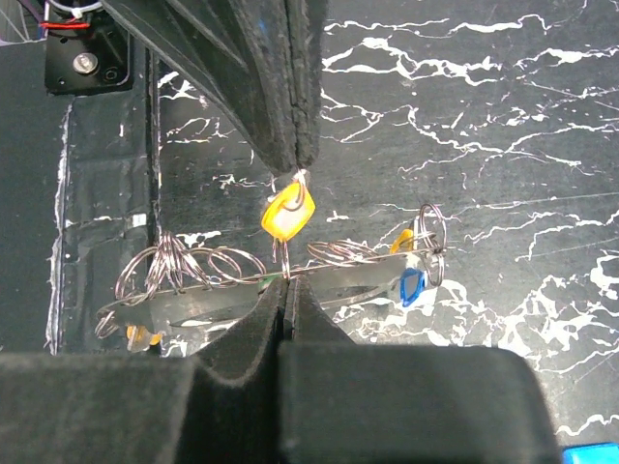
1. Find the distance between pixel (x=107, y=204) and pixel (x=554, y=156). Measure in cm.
About 34.8 centimetres
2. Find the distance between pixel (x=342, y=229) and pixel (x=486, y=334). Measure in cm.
About 12.4 centimetres
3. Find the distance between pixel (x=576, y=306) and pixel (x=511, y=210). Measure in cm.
About 8.1 centimetres
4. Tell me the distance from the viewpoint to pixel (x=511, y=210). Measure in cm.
About 31.3 centimetres
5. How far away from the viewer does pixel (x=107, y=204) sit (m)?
About 0.318 metres
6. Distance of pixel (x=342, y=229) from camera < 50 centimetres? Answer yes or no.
Yes
